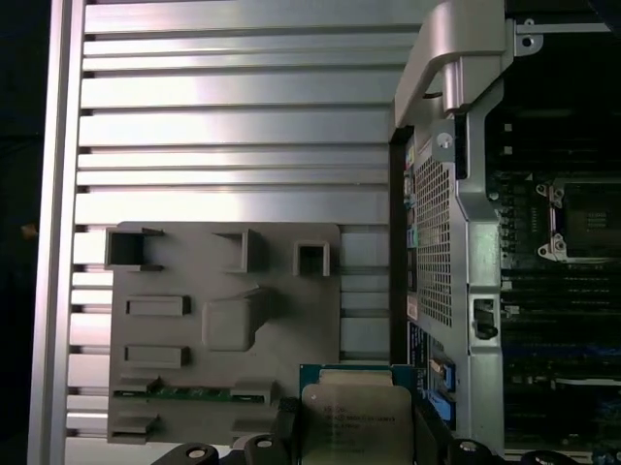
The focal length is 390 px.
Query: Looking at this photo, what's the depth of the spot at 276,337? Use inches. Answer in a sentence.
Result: The distance from the camera to the spot at 276,337 comes out to 14.0 inches.
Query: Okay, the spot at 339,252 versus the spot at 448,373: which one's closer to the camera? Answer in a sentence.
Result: Between the spot at 339,252 and the spot at 448,373, the one closer to the camera is the spot at 448,373.
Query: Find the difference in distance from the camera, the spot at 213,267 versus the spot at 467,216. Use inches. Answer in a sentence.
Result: Depth-wise, the spot at 213,267 exceeds the spot at 467,216 by 6.6 inches.
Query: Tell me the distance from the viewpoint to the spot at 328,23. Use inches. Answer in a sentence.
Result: The distance from the camera to the spot at 328,23 comes out to 14.8 inches.
